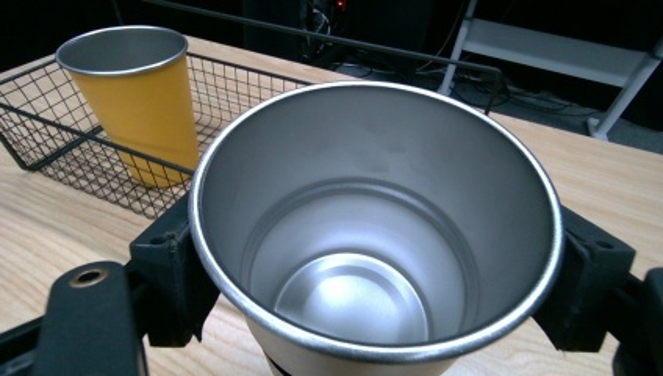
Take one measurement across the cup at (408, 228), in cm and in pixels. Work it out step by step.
True size ≈ 7.2 cm
Endpoints: (191, 228), (562, 228)
Size in pixels = 562 − 191 = 371 px
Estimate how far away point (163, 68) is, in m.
0.23
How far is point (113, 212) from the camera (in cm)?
27.9
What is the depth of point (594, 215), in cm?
31.1
